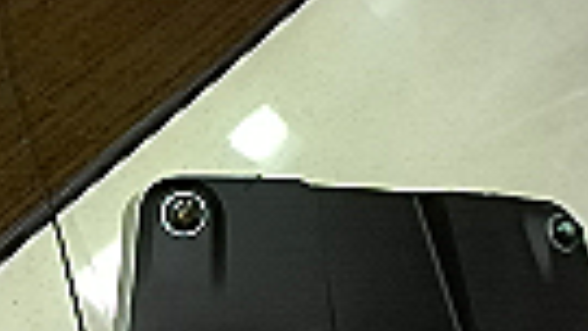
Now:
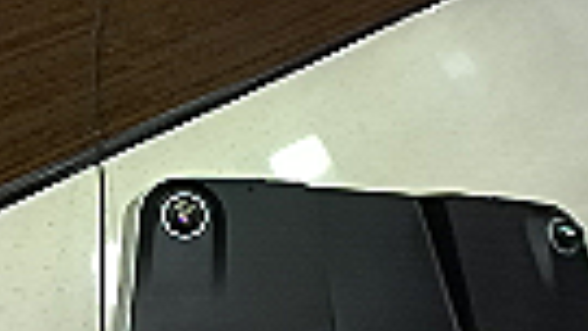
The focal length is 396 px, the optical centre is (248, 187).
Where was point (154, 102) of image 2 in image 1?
[90, 142]
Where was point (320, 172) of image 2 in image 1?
[278, 167]
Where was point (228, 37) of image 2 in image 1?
[149, 51]
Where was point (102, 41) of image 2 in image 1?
[16, 90]
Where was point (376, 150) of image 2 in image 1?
[328, 129]
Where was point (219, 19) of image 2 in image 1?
[135, 35]
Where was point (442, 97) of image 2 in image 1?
[379, 59]
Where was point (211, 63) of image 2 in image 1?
[138, 84]
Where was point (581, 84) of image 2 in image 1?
[506, 10]
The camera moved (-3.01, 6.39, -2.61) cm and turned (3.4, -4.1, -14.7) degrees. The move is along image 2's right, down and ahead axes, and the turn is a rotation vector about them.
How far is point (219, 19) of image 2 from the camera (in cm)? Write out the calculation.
Same point in image 1: (135, 35)
Lens distortion: small
With the camera's turn undone = (135, 35) rotated by (-3.4, 4.1, 14.7) degrees = (204, 44)
Disparity in y = 44 - 19 = 25 px
Pixels from centre = 44 - 187 = -143 px
Depth = (focal length * move down - pixels from centre * move ahead) / disparity = (396 * 6.39 - (-143) * (-2.61)) / 25 = (2530.44 - 373.23) / 25 = 2157.21 / 25 = 86.3 cm
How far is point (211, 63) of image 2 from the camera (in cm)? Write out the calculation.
Same point in image 1: (138, 84)
Lens distortion: small
With the camera's turn undone = (138, 84) rotated by (-3.4, 4.1, 14.7) degrees = (195, 90)
Disparity in y = 90 - 63 = 27 px
Pixels from centre = 90 - 187 = -97 px
Depth = (focal length * move down - pixels from centre * move ahead) / disparity = (396 * 6.39 - (-97) * (-2.61)) / 27 = (2530.44 - 253.17) / 27 = 2277.27 / 27 = 84.3 cm
